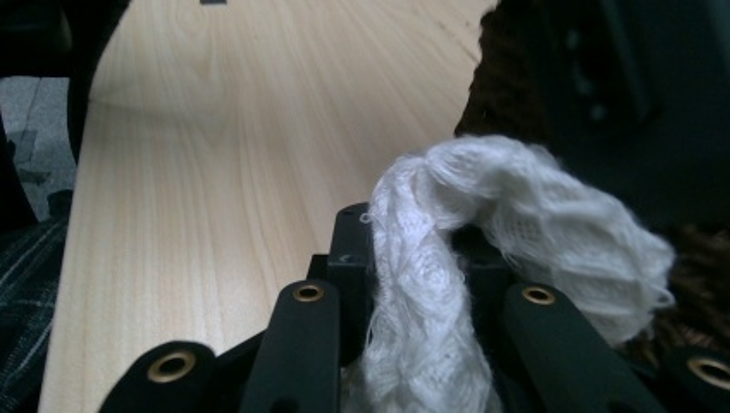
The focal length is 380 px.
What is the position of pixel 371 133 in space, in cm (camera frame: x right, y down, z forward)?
(0.4, -4.3, 22.3)

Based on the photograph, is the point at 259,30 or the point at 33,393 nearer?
the point at 33,393

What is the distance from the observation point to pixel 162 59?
259mm

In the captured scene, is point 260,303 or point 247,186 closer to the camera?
point 260,303

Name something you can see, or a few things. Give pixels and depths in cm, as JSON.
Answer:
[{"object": "table", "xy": [214, 129], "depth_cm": 21.7}]

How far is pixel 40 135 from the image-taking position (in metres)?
1.05

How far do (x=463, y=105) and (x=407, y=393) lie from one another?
0.21 meters

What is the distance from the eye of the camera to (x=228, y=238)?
17.2cm

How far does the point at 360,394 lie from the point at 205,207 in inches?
5.37

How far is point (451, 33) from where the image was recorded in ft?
1.00

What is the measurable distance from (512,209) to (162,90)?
9.37 inches

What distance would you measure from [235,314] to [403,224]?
98 millimetres

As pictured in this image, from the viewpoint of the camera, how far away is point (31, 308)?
0.602ft

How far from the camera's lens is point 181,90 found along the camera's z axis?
23.9 centimetres

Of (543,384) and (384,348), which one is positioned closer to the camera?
(543,384)

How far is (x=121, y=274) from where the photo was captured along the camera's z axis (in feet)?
0.52

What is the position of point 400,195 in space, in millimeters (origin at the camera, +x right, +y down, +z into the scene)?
(8, -3, 87)

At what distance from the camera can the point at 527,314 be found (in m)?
0.07
